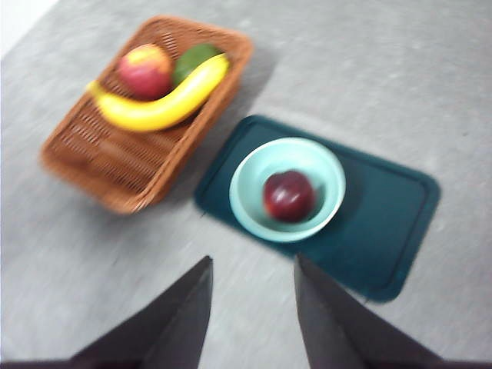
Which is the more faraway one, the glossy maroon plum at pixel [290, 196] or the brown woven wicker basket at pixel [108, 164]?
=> The brown woven wicker basket
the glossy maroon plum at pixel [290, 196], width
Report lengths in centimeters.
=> Approx. 5.6 cm
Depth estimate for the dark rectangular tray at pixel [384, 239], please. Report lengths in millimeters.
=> Approx. 381 mm
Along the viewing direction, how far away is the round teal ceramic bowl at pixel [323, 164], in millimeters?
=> Approx. 388 mm
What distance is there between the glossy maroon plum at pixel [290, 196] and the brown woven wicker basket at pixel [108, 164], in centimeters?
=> Approx. 27.7 cm
